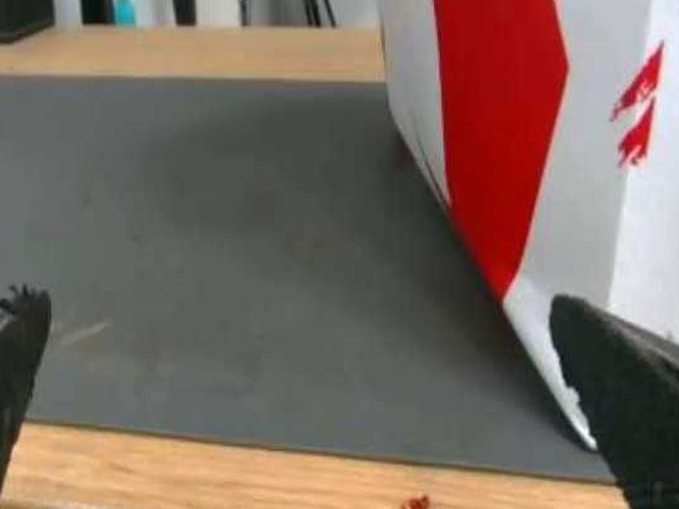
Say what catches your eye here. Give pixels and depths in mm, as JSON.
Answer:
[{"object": "bag", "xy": [605, 86], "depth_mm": 184}, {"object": "small red crumb", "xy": [415, 508], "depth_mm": 178}]

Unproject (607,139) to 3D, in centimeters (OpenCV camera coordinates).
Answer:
(7.5, -2.4, 18.6)

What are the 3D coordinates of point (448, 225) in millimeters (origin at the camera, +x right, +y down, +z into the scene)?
(55, -11, 328)

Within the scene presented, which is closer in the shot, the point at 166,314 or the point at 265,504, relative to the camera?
the point at 265,504

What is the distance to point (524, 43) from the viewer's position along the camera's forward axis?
7.79 inches

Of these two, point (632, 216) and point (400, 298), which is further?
point (400, 298)

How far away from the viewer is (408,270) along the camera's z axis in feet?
0.950

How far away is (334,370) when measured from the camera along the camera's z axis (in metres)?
0.226

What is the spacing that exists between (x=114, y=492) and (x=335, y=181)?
22.9 cm

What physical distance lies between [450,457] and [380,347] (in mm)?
54

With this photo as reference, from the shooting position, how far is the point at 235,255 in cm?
29.4

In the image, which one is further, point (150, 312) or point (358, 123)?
point (358, 123)

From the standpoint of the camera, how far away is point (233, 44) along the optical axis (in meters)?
0.701

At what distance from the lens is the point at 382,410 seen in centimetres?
21.2

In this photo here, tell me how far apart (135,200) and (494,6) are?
0.218 m

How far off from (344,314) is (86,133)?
27.6cm

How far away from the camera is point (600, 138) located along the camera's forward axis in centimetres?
18.8

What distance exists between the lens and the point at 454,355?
239 mm
